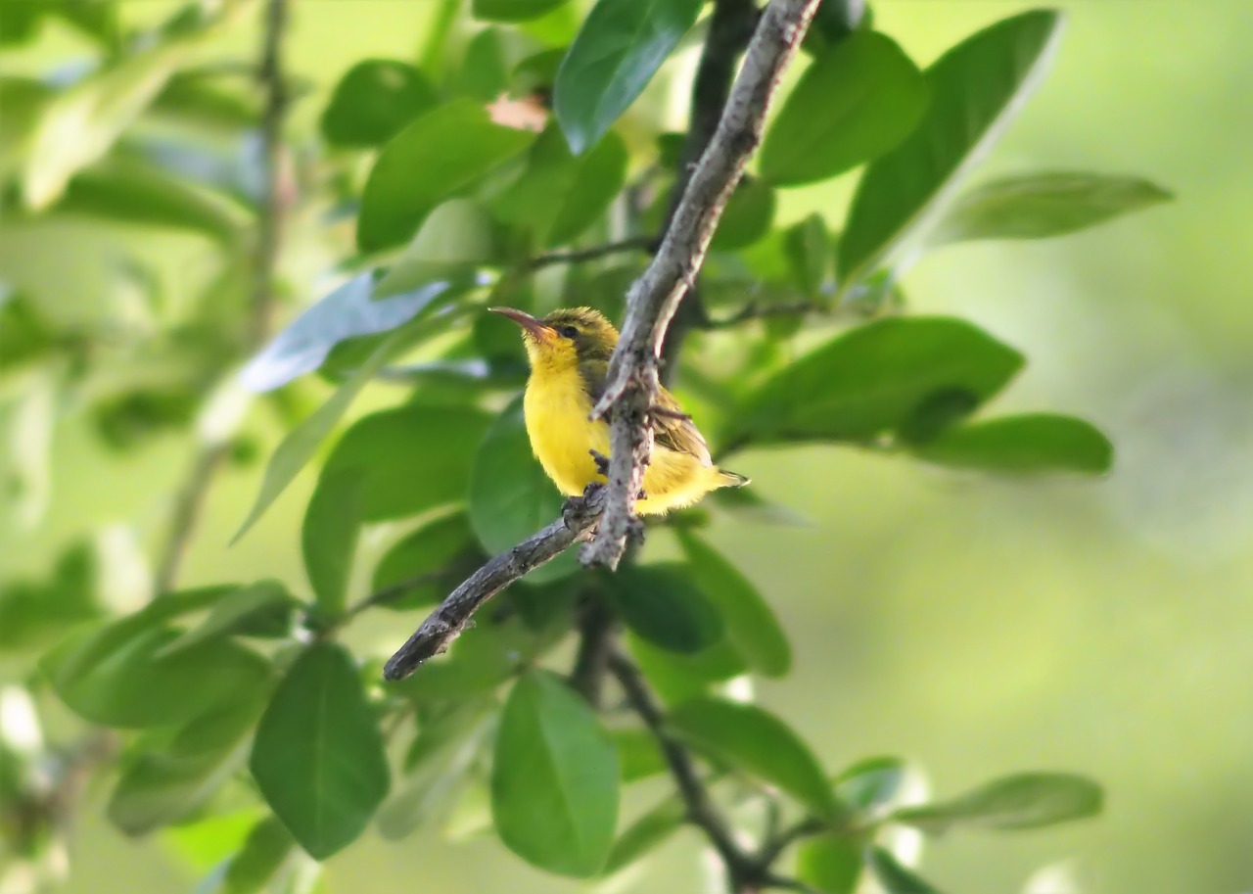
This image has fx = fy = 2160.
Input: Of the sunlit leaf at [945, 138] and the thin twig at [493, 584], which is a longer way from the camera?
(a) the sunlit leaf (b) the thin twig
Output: (a) the sunlit leaf
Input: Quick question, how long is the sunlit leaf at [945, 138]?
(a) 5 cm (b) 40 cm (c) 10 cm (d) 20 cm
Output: (c) 10 cm
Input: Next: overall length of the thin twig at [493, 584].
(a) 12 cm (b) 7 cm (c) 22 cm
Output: (b) 7 cm
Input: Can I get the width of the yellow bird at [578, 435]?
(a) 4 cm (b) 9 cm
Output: (a) 4 cm
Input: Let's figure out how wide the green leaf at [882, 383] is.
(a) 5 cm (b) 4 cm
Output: (b) 4 cm
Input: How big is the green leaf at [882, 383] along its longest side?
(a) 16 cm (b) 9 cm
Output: (b) 9 cm
